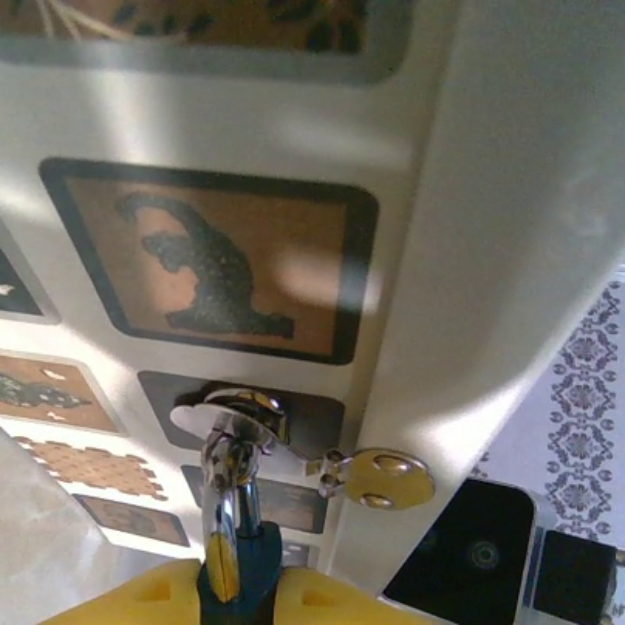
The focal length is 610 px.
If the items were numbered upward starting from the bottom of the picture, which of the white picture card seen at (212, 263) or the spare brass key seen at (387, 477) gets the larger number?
the white picture card
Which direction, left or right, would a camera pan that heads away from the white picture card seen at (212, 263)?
right
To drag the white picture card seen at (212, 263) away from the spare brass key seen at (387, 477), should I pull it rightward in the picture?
no
